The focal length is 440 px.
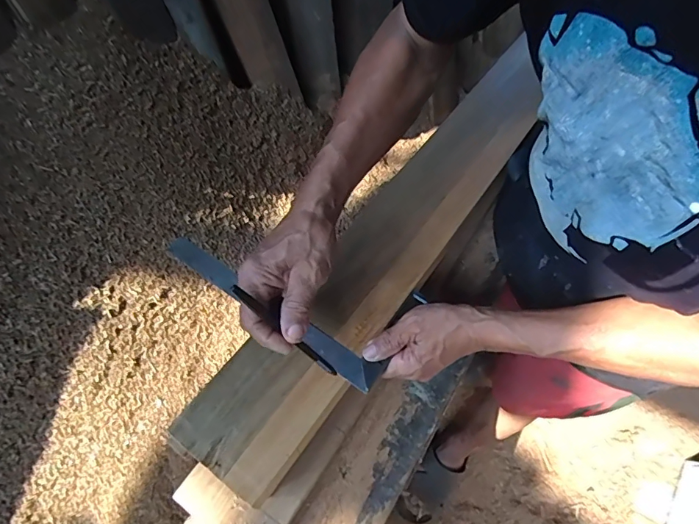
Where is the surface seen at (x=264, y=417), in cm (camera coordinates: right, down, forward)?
(-8.3, 15.3, 43.2)

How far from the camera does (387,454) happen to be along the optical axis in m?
0.508

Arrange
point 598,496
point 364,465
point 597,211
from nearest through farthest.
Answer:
point 597,211, point 364,465, point 598,496

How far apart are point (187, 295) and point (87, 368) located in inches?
8.06

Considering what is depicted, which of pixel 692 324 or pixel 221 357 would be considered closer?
pixel 692 324

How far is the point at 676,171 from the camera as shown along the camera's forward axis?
0.865ft

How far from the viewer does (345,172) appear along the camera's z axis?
1.365 feet

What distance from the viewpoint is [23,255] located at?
0.698m

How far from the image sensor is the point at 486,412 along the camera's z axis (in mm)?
920

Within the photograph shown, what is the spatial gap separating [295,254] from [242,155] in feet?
2.256

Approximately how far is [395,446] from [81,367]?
22.65 inches

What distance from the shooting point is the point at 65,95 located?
2.365 feet

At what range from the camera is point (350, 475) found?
50.1 centimetres

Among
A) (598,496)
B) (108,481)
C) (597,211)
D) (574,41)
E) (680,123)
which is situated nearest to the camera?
(680,123)

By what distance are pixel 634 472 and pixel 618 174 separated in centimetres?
109.9

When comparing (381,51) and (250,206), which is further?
(250,206)

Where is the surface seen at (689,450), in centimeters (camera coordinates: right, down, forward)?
(84.2, 46.9, 109.8)

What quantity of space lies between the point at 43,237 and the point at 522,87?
0.808 metres

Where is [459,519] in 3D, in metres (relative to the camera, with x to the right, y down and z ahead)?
(0.263, 0.616, 1.054)

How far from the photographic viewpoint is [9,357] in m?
0.711

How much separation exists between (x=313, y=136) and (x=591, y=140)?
93.6 centimetres

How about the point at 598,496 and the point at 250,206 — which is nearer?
the point at 250,206

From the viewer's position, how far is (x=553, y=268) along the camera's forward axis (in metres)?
0.525
